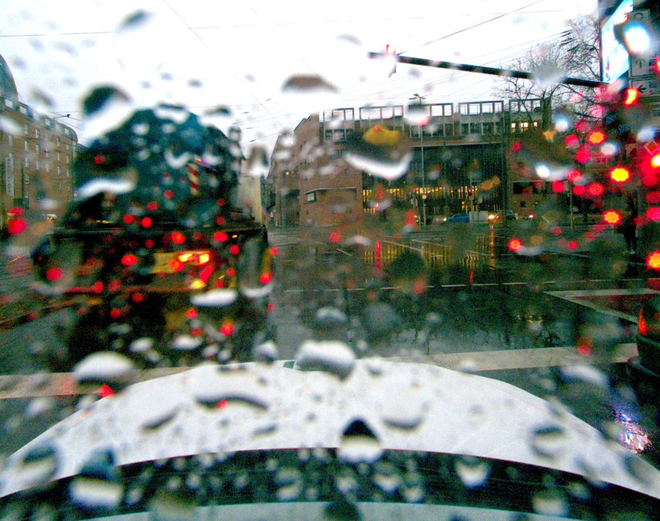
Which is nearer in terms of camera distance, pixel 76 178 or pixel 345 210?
pixel 76 178

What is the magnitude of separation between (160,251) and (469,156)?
64.4 meters

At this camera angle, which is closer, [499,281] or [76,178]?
[76,178]

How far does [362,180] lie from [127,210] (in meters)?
61.4

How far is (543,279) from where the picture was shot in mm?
9105

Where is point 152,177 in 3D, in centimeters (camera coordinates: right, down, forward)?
(-284, -131, 588)

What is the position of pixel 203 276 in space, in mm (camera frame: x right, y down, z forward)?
(-1769, 214, 5353)

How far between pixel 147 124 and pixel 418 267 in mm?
39147

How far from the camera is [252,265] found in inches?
395

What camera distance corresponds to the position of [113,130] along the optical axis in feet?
18.1

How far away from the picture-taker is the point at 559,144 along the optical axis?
13.5m

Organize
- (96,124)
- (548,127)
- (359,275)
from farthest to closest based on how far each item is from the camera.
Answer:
(548,127)
(359,275)
(96,124)

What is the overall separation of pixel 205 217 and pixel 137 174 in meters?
1.28

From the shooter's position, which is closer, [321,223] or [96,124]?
[96,124]

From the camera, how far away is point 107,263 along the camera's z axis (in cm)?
532

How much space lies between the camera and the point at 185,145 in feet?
19.1

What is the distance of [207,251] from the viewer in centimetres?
564

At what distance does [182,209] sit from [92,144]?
1.67 metres

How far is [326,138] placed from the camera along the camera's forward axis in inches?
2600

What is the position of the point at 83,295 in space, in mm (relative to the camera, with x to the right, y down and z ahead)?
(-3413, 474, 5233)

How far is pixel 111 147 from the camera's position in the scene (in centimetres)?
570

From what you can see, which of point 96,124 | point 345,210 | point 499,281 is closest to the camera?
point 96,124

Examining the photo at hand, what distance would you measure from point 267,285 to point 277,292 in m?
0.87
